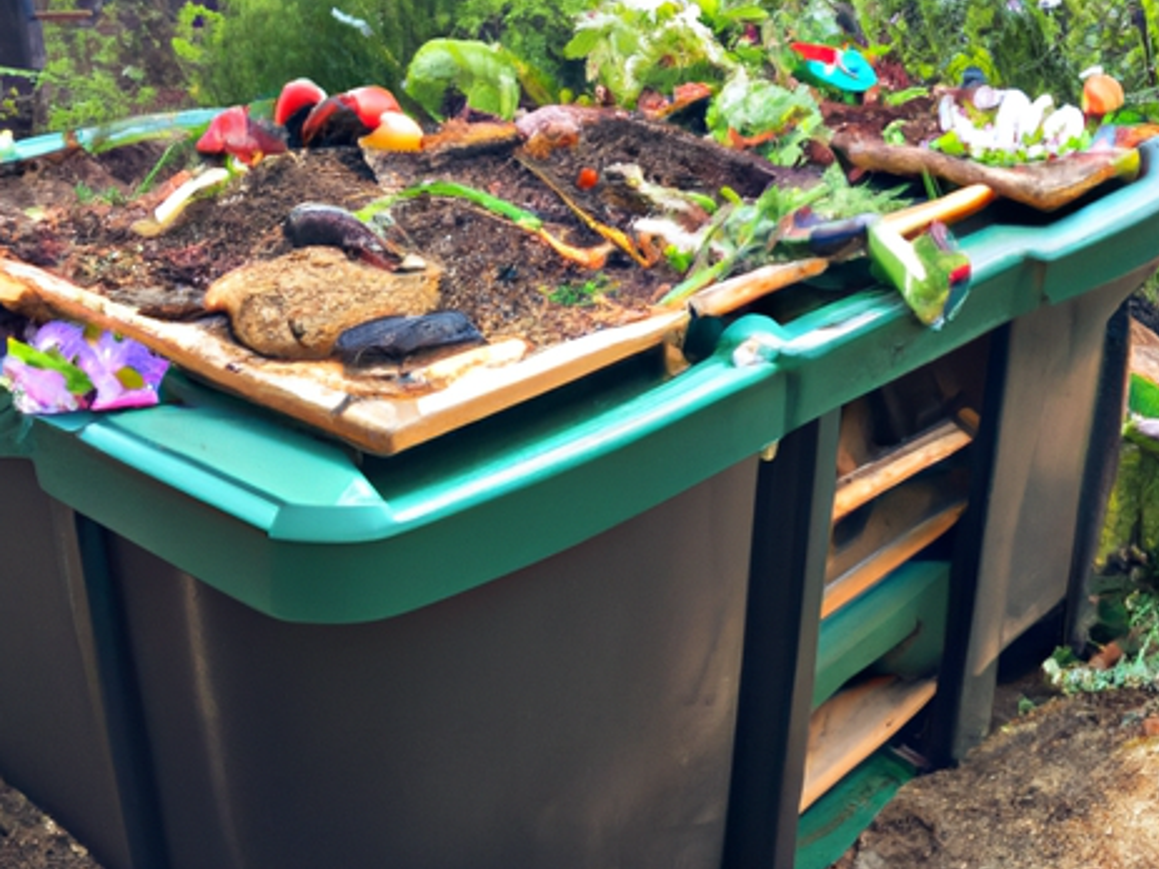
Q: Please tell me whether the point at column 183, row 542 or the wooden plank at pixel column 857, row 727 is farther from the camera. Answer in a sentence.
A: The wooden plank at pixel column 857, row 727 is deeper.
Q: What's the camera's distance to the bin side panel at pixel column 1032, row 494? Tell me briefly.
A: 201 cm from the camera.
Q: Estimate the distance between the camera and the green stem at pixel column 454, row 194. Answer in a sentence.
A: It's 176 cm away.
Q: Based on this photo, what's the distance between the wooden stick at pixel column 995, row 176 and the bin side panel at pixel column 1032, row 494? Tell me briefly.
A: About 34 cm apart.
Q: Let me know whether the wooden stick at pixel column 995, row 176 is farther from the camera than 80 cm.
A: yes
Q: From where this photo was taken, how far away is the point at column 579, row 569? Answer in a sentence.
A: The camera is 151 cm from the point at column 579, row 569.
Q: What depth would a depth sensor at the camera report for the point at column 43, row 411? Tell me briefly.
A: About 148 cm.
